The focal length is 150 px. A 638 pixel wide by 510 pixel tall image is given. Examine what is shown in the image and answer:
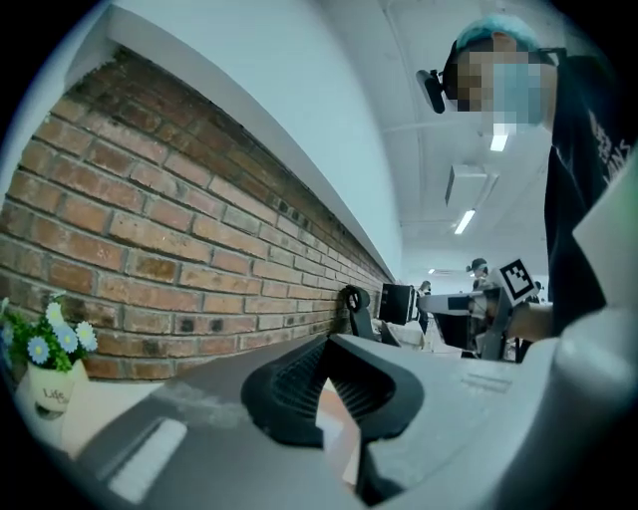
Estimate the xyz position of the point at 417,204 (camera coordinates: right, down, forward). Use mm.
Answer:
(2040, -1183, 2873)

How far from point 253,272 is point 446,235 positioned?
15.631ft

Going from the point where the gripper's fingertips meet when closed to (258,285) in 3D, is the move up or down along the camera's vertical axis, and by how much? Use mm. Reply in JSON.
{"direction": "down", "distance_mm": 31}

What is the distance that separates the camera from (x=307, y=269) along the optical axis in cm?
66.1

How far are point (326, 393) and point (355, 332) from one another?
42.7cm

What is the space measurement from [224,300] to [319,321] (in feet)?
1.691

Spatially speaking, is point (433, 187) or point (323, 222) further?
point (433, 187)

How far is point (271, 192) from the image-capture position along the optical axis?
47.6 centimetres

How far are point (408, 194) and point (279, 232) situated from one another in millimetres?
3086

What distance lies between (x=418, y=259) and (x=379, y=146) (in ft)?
13.118

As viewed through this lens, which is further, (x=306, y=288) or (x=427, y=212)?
(x=427, y=212)

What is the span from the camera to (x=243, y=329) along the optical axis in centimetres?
39.6

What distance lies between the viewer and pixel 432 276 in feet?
14.376

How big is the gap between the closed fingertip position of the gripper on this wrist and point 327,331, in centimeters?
80.7

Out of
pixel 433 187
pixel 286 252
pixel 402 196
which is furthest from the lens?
pixel 402 196

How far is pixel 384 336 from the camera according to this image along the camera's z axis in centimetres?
127.7

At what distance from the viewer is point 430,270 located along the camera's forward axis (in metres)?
4.208

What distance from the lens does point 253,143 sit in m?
0.388

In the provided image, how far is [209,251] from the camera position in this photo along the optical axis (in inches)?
12.65

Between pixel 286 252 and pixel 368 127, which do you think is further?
pixel 368 127

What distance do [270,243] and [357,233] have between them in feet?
2.007

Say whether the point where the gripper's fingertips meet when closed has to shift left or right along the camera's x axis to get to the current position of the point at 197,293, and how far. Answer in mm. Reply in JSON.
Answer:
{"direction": "left", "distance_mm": 310}

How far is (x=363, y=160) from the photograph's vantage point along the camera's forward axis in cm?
84.7

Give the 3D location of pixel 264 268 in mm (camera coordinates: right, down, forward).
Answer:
(-192, 32, 470)

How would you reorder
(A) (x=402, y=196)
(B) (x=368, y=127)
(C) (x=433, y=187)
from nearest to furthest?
(B) (x=368, y=127), (C) (x=433, y=187), (A) (x=402, y=196)

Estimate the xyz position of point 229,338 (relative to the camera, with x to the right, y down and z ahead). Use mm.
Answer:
(-265, 225, 356)

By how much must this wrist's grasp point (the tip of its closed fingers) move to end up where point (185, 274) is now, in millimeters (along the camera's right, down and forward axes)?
(-322, -17, 162)
